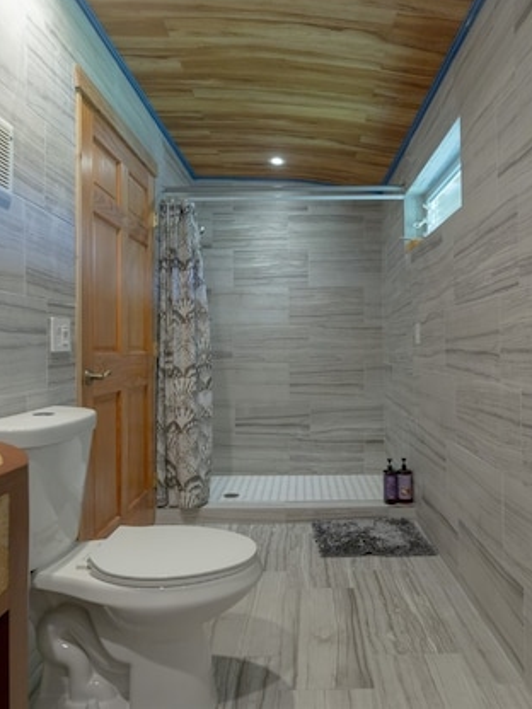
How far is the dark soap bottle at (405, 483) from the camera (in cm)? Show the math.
Edge pixels: (404, 458), (405, 503)
Real size ≈ 27.4 cm
Size in the image = √((405 − 404)² + (503 − 458)²) = 45 px
Focal length ≈ 500 px
Distance = focal length × real size / size in the image = 500 × 27.4 / 45 = 304.4 cm
